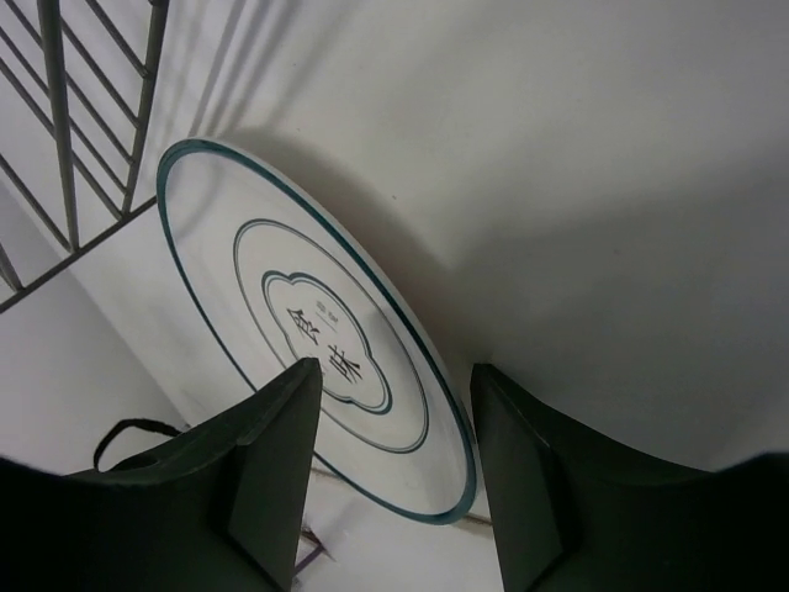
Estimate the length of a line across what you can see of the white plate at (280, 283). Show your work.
Real size ≈ 17.0 cm
Edge pixels: (172, 146), (460, 516)
Size in pixels = sqrt((460 - 172)^2 + (516 - 146)^2) = 469 px
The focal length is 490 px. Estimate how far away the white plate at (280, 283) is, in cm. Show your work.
Distance = focal length * real size / size in pixels = 490 * 17.0 / 469 = 17.8 cm
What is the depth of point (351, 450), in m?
0.223
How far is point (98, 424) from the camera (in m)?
0.761
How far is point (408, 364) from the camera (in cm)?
15.0
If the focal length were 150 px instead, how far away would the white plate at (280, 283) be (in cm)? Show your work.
Distance = focal length * real size / size in pixels = 150 * 17.0 / 469 = 5.4 cm
